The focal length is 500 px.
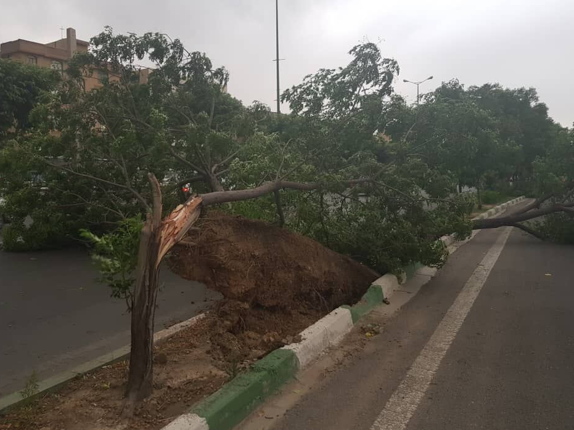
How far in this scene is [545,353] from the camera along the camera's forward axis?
198 inches

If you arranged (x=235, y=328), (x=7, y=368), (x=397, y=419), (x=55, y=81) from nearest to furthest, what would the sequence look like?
(x=397, y=419), (x=7, y=368), (x=235, y=328), (x=55, y=81)

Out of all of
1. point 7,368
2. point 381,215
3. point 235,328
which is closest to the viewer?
point 7,368

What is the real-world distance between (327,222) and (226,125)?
10.5 feet

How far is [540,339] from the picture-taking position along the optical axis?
5.45m

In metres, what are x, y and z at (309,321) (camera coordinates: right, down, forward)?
(0.26, 1.22, 5.73)

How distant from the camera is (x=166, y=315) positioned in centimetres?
611

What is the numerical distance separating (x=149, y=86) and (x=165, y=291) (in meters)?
3.94

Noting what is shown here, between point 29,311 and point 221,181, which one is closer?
point 29,311

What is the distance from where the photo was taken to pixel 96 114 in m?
8.59

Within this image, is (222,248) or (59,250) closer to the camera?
(222,248)

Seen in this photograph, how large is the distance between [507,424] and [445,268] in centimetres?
640

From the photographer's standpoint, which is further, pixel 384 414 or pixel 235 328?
pixel 235 328

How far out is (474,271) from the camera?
378 inches

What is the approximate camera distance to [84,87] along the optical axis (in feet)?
30.3

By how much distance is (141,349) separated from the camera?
11.4 ft

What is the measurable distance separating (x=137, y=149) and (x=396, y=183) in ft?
14.0

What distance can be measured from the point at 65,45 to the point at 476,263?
1763 inches

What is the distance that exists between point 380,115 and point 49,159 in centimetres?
595

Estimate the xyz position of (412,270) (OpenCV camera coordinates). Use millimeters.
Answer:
(2169, 951, 8638)

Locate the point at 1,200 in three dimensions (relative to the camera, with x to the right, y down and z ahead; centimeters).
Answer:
(-737, -37, 1283)

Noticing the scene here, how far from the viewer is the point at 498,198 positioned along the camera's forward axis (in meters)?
32.2

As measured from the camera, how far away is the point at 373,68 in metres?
7.99
